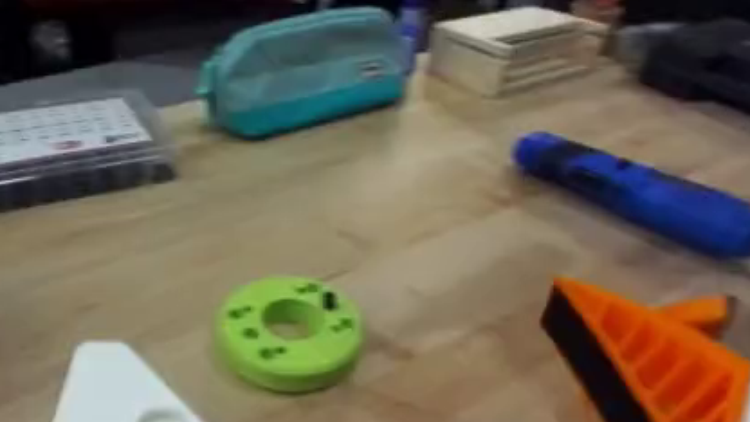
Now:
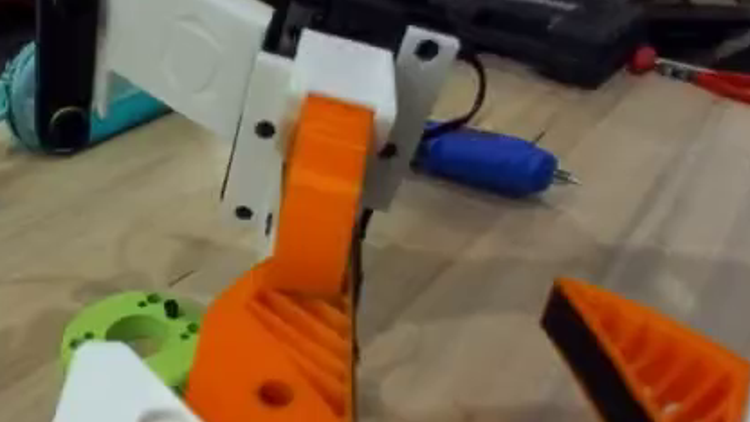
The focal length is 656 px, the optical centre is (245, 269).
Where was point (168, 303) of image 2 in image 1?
[327, 295]
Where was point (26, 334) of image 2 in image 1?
[190, 296]
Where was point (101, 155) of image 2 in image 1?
[286, 146]
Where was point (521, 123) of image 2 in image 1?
[740, 182]
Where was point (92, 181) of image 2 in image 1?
[272, 168]
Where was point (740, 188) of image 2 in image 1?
out of view
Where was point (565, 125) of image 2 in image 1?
out of view
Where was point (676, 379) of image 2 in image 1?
on the gripper
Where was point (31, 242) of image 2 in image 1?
[207, 214]
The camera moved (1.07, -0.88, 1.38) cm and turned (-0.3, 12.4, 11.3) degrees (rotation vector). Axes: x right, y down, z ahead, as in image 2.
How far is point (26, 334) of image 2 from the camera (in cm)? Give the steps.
Match in image 1: (190, 296)
Lens distortion: small
With the camera's turn undone = (190, 296) rotated by (0.3, -12.4, -11.3) degrees = (49, 319)
Shift in x = 49 - 26 = 23 px
Pixels from centre = 49 - 245 = -196 px
Depth = (focal length * move right - pixels from centre * move ahead) / shift = (656 * 1.07 - (-196) * 1.38) / 23 = (701.92 - (-270.48)) / 23 = 972.4 / 23 = 42.3 cm
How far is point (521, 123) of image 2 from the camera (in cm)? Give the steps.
Match in image 1: (740, 182)
Lens distortion: small
With the camera's turn undone = (740, 182) rotated by (0.3, -12.4, -11.3) degrees = (524, 118)
Shift in y = 118 - 123 = -5 px, too small to triangulate
Depth: about 67.9 cm
